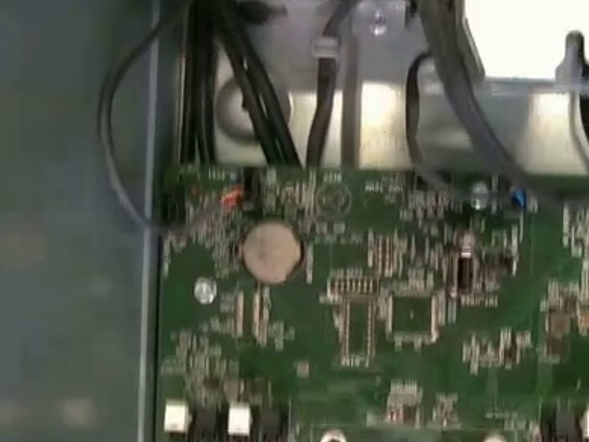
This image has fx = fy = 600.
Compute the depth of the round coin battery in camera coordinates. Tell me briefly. Looks like 0.205 meters.
